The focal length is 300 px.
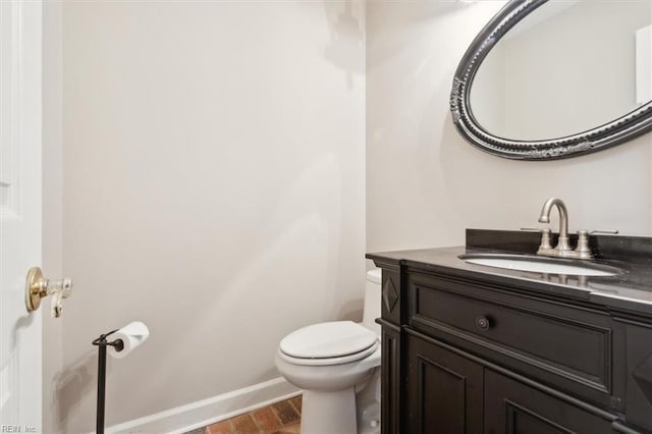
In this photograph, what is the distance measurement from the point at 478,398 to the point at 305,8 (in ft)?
6.68

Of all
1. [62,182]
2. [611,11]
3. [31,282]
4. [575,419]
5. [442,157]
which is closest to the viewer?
[31,282]

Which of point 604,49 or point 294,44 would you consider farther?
point 294,44

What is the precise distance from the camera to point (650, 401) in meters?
0.48

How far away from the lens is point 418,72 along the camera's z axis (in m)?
1.63

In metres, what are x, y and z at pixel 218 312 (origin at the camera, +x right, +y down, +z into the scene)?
(-0.55, 0.49, 1.56)

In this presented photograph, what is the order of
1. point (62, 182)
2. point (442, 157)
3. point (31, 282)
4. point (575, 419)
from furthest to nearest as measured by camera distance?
point (442, 157) → point (62, 182) → point (575, 419) → point (31, 282)

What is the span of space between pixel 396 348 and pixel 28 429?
853 mm

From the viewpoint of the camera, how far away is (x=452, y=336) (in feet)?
2.67

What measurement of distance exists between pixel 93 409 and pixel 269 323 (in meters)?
0.83

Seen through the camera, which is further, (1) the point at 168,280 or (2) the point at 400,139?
(2) the point at 400,139

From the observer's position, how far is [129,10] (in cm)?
135

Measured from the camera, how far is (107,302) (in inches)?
52.1

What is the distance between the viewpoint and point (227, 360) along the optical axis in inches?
62.5

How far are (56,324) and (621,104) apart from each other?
215 centimetres

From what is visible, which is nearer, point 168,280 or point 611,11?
point 611,11

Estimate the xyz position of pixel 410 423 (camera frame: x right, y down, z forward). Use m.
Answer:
(0.26, 0.64, 0.94)

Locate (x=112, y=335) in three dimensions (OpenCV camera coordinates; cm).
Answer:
(-85, 47, 121)

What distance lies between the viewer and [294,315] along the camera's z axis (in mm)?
1781

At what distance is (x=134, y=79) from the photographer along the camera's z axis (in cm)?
137

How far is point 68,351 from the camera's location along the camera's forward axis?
4.14 feet

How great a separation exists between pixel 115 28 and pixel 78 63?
0.23 m

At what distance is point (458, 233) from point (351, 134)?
3.09ft
